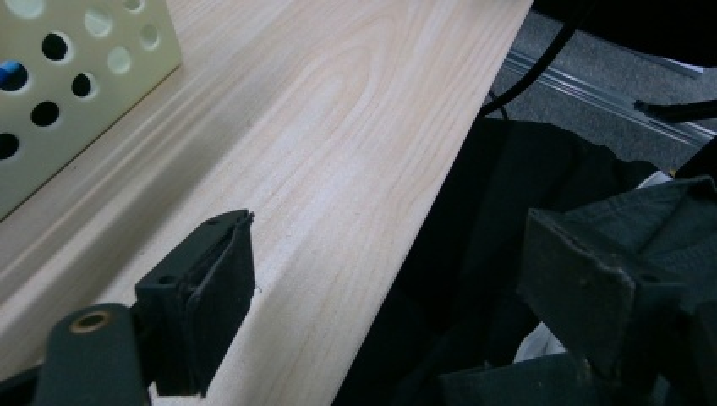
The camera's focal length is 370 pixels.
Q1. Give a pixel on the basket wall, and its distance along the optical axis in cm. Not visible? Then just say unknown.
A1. x=76, y=93, 12.2 centimeters

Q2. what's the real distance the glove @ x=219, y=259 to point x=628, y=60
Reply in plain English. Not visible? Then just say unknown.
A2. unknown

